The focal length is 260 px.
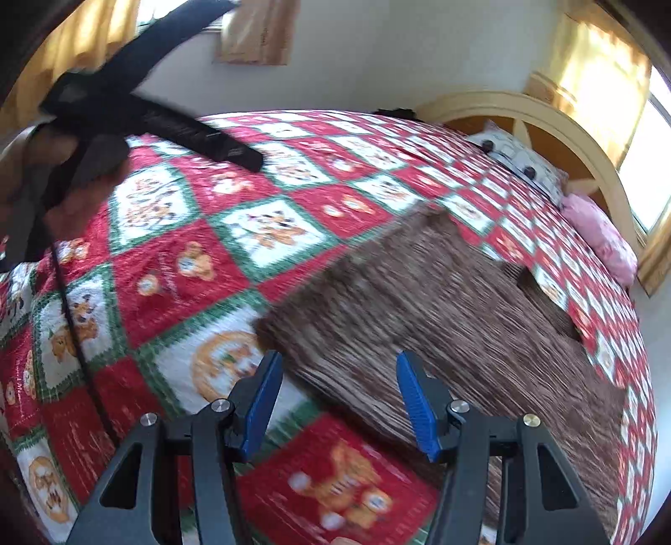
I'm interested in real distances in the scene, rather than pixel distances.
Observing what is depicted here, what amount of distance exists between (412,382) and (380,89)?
2.180 meters

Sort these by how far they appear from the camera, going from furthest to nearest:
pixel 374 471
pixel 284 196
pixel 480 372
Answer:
pixel 284 196 → pixel 480 372 → pixel 374 471

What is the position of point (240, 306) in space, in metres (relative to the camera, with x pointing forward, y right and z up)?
(0.162, -0.064, -0.012)

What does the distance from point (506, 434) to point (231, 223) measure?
0.776 ft

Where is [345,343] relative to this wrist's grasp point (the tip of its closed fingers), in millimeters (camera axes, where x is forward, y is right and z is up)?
(30, 3, 2)

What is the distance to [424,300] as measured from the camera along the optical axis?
18.9 centimetres

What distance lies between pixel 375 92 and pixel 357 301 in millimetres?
2124

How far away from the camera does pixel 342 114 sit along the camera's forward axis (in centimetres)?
64.9

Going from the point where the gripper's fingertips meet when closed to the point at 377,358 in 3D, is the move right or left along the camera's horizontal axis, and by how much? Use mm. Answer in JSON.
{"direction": "right", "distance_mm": 24}

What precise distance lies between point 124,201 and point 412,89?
77.33 inches

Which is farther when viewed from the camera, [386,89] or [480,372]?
[386,89]

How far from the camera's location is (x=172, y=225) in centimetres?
19.1

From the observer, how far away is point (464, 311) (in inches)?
7.78

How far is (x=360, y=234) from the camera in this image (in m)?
0.250

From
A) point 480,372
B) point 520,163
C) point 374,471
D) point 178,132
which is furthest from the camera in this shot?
point 520,163

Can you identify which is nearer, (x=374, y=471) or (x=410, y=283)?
(x=374, y=471)

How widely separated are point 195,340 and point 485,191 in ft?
2.175

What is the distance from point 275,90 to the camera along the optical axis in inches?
43.86

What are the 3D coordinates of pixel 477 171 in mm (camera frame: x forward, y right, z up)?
(658, 432, 365)

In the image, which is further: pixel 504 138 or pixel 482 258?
pixel 504 138

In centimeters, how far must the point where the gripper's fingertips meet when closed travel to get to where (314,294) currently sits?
4.8

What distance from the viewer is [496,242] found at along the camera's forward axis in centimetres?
32.4

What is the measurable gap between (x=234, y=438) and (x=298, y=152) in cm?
38.8

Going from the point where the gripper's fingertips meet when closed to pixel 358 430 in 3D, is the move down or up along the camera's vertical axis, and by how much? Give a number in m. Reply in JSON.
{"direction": "down", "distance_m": 0.043}

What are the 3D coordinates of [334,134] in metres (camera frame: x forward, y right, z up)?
(0.457, -0.008, 0.314)

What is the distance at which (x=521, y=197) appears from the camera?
64.9 centimetres

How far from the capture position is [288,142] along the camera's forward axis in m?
0.373
